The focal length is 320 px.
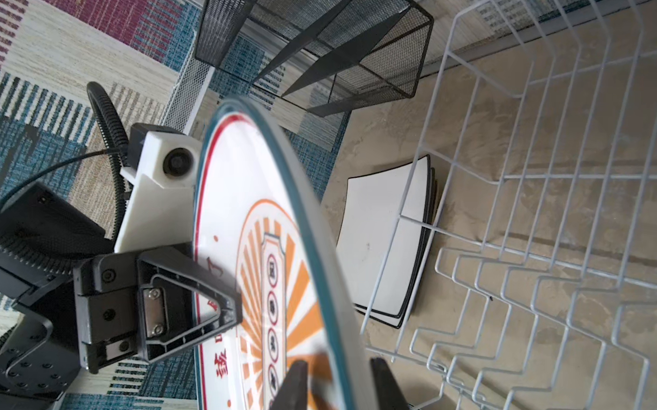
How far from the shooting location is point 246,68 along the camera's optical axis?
2.523 feet

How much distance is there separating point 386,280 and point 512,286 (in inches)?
6.52

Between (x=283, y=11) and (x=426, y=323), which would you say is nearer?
(x=426, y=323)

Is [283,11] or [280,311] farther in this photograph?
[283,11]

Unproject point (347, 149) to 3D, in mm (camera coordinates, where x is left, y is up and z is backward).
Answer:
(-49, 128, -775)

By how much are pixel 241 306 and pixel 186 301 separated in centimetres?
5.7

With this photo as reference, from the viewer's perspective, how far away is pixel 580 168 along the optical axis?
311mm

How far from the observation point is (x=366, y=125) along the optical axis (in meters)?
0.730

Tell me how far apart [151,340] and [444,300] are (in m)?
0.334

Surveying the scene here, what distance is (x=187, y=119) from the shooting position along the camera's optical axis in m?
0.683

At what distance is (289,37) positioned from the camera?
69.9 centimetres

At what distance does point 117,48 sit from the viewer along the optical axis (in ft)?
2.156

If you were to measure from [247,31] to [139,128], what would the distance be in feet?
2.030

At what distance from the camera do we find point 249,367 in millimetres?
170

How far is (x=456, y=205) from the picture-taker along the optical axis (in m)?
0.434

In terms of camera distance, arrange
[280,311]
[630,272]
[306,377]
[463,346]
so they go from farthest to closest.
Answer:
1. [463,346]
2. [630,272]
3. [280,311]
4. [306,377]

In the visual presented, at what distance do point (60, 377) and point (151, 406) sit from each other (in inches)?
24.78

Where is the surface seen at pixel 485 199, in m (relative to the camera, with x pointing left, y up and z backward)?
(-0.201, 0.007, -0.397)

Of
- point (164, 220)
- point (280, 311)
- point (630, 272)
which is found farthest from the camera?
point (630, 272)

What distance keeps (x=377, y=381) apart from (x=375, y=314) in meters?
0.399

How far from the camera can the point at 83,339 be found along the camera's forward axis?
197 millimetres

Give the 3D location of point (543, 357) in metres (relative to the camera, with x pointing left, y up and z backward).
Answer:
(-0.203, -0.135, -0.294)

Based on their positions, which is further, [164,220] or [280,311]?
[164,220]
